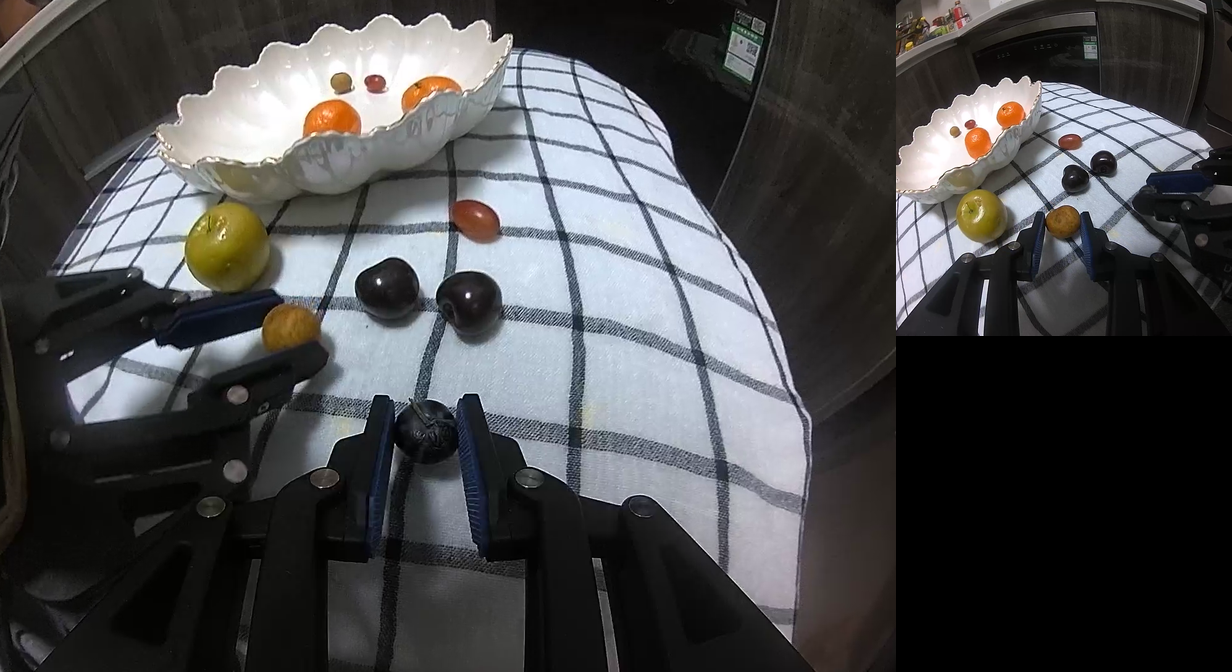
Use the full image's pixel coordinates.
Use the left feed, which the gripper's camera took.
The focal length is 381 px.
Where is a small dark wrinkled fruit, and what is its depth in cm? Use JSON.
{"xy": [425, 431], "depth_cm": 10.9}
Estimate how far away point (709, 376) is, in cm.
12.8
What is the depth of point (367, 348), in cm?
16.6
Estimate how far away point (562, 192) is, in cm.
21.3
